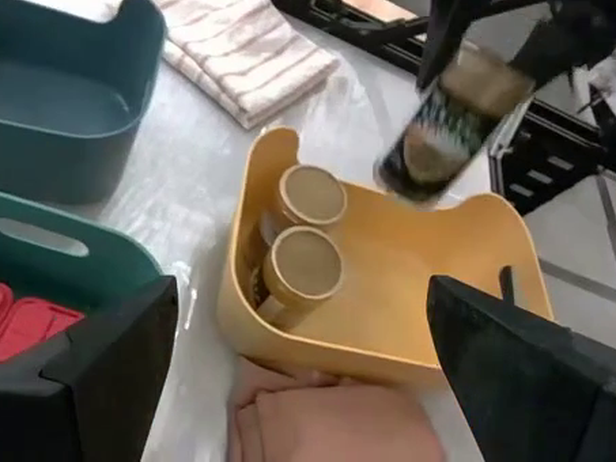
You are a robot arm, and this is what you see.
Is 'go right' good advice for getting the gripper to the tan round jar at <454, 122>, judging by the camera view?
yes
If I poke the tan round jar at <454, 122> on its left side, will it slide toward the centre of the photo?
no
